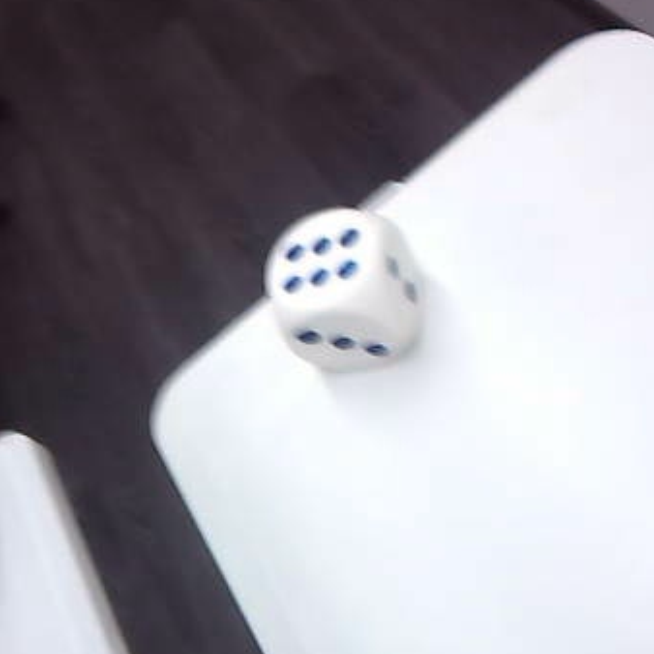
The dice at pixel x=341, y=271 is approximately 10.2 cm in width.
